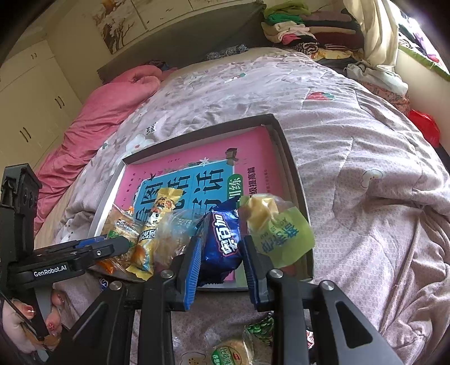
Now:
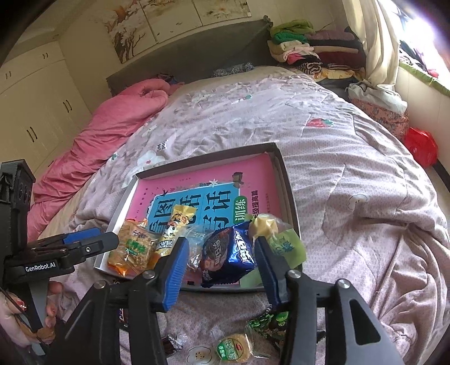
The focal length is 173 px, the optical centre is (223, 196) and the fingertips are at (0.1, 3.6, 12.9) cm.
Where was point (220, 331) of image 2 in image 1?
[215, 335]
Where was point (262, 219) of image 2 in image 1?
[257, 198]
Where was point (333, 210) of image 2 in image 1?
[344, 188]
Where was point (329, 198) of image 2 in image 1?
[339, 173]
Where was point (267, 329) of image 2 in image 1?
[270, 336]
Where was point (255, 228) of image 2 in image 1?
[249, 209]
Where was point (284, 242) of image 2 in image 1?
[286, 224]
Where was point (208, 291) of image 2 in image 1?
[198, 290]
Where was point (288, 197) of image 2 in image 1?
[291, 173]
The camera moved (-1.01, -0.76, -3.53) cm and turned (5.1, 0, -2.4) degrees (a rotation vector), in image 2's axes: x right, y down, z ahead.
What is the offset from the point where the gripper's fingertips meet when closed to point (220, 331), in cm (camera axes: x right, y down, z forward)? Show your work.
Same point in image 1: (215, 335)
Lens distortion: large, but it mostly cancels out here
With the camera's turn undone = (215, 335) rotated by (-5.1, 0, 2.4) degrees = (208, 362)
Parallax in y = 362 - 331 = 31 px
Pixels from centre = 362 - 196 = 166 px
Depth = (focal length * move down - pixels from centre * move ahead) / parallax = (173 * (-0.76) - 166 * (-3.53)) / 31 = (-131.48 - (-585.98)) / 31 = 454.5 / 31 = 14.7 cm
Right of the camera: about -0.3 cm
Down from the camera: about 14.9 cm
From the fingertips = (right, down, depth) - fingertips = (-0.3, 14.9, 14.7) - (0.1, 3.6, 12.9) = (-0.4, 11.3, 1.8) cm
If I closed now, would that point be between the fingertips? no
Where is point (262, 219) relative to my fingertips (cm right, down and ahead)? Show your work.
Same point in image 1: (257, 198)
Lens distortion: small
With the camera's turn undone = (257, 198) rotated by (-5.1, 0, 2.4) degrees = (257, 215)
Parallax in x = 257 - 262 = -5 px, too small to triangulate
Depth by eye: about 18.2 cm
Right of the camera = (x - centre x) * depth / focal length = (262 - 223) * 18.2 / 173 = 4.1 cm
Down from the camera = (y - centre y) * depth / focal length = (219 - 196) * 18.2 / 173 = 2.4 cm
From the fingertips = (right, down, depth) - fingertips = (4.1, 2.4, 18.2) - (0.1, 3.6, 12.9) = (4.0, -1.2, 5.3) cm
If I closed now, would that point be between the fingertips? no
